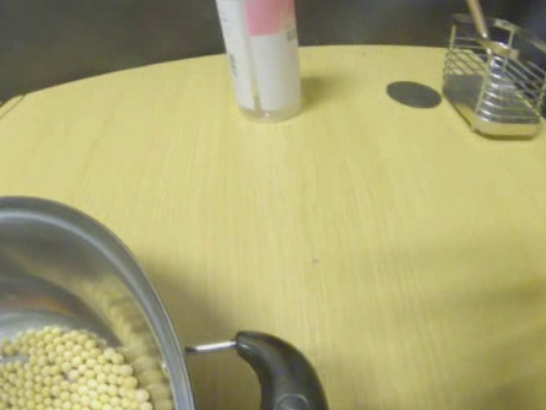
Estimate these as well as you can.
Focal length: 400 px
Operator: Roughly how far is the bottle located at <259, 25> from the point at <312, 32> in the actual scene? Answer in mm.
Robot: 209
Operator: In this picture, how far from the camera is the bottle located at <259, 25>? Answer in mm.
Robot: 274
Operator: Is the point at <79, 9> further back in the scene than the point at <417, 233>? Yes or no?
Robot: yes
